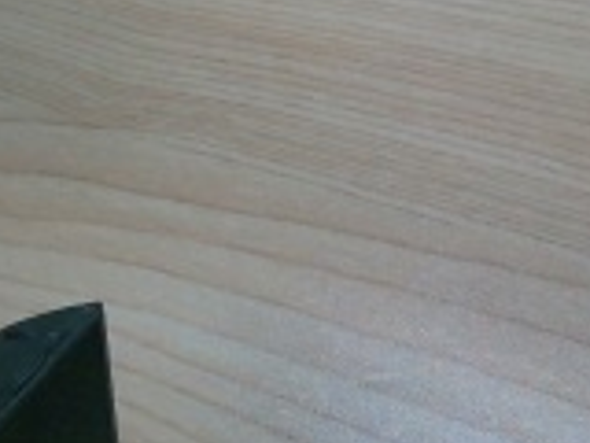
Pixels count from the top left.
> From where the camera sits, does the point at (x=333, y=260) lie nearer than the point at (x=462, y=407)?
no
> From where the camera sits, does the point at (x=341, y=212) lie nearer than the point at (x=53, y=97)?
yes
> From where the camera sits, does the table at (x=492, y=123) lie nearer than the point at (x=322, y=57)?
yes
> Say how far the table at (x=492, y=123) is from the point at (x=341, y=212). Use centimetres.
3
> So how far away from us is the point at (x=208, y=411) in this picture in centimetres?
13
